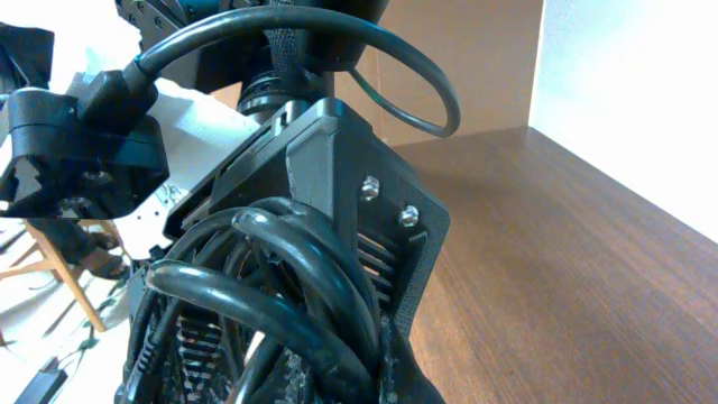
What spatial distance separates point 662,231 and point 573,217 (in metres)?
0.127

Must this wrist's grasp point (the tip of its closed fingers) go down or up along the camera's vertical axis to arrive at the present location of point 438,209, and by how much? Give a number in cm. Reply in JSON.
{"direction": "up", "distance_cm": 3.1}

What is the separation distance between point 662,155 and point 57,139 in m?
0.808

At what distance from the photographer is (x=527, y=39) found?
909mm

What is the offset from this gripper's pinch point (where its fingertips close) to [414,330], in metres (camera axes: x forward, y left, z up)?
(0.386, -0.077, -0.138)

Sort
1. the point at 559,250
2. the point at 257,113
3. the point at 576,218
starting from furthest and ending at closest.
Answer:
the point at 576,218
the point at 559,250
the point at 257,113

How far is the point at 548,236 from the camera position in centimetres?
61.4

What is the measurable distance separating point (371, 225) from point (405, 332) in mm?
37

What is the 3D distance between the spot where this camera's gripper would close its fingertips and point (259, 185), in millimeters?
65

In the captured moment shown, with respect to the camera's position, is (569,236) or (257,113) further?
(569,236)

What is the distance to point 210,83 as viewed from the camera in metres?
0.211

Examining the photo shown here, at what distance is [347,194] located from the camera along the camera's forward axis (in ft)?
0.347

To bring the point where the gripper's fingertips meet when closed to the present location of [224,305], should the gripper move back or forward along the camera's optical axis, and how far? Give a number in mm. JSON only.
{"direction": "back", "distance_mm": 22}

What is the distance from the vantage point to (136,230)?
39.5 centimetres

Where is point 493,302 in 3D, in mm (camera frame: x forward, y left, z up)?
(507, -191, -143)

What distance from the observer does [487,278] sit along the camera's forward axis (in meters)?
0.546

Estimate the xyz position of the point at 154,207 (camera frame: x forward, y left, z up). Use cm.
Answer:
(40.3, 22.4, -0.8)

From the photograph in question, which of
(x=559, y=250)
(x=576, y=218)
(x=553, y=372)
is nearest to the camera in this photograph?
(x=553, y=372)

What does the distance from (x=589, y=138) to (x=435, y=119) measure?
14.35 inches

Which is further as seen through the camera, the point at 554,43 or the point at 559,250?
the point at 554,43

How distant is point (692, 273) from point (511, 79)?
0.617 metres

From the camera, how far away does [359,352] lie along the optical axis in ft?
0.236

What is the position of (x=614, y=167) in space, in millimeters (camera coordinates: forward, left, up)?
(738, -527, 66)

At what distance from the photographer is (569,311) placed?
477 millimetres

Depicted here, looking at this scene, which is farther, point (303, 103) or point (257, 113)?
point (257, 113)

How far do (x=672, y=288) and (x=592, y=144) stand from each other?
0.392 m

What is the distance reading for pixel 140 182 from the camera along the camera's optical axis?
0.135m
